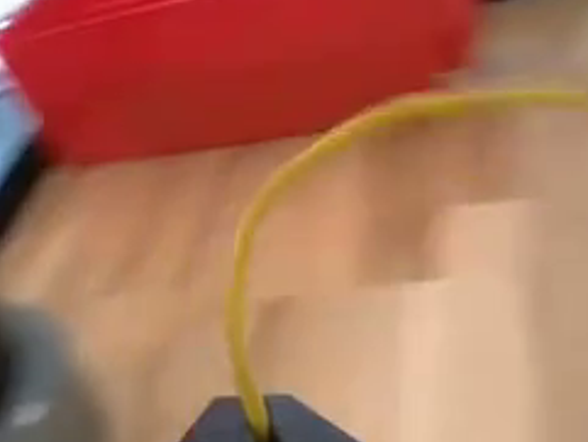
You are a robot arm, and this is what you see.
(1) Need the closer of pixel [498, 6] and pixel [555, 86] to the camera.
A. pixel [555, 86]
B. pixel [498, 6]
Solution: A
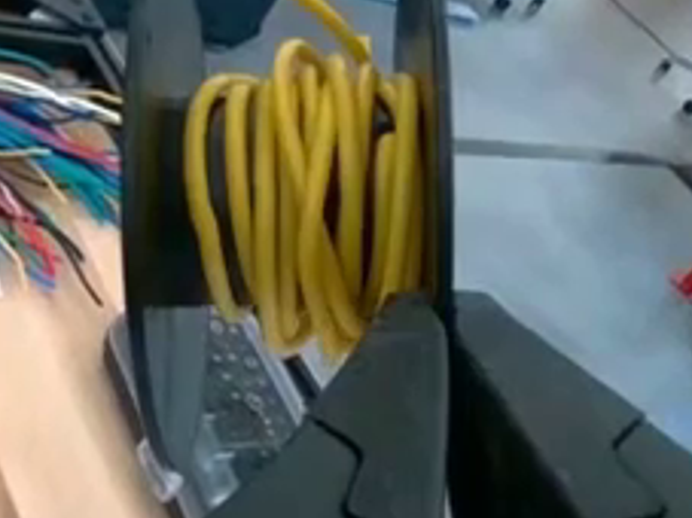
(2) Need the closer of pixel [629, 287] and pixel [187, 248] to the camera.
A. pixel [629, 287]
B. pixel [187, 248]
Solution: B
